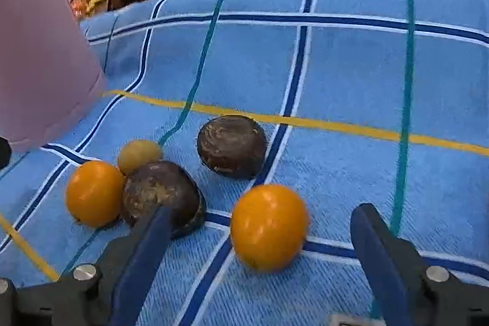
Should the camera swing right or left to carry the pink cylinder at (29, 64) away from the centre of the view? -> right
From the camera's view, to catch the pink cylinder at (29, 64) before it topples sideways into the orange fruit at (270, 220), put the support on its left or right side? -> right
